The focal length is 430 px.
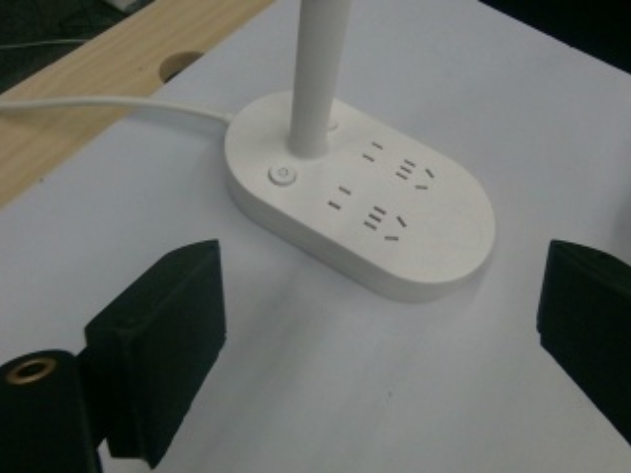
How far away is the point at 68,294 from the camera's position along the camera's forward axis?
9.51 inches

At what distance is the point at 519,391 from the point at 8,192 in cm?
34.4

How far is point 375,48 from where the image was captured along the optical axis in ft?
1.222

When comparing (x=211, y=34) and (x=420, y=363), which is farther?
(x=211, y=34)

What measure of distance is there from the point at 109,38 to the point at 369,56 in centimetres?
22.3

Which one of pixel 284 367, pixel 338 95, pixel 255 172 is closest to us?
pixel 284 367

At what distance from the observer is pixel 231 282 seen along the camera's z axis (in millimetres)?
253

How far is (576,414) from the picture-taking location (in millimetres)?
235

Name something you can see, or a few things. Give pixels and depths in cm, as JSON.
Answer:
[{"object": "round button", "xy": [282, 176], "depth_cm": 25.5}, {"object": "wooden strip", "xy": [14, 156], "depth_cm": 30.7}]

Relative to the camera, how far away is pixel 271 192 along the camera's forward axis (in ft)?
0.824

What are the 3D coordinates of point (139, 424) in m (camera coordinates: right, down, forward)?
(-0.028, 0.030, 0.069)

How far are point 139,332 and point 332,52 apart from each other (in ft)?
0.564

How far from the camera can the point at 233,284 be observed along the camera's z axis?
0.830ft

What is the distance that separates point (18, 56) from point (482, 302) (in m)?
1.520

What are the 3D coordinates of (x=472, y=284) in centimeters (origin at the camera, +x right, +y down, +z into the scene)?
(10.1, 3.1, 26.8)

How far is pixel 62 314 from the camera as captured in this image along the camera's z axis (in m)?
0.236

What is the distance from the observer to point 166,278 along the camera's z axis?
0.269 feet

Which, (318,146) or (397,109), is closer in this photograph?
(318,146)
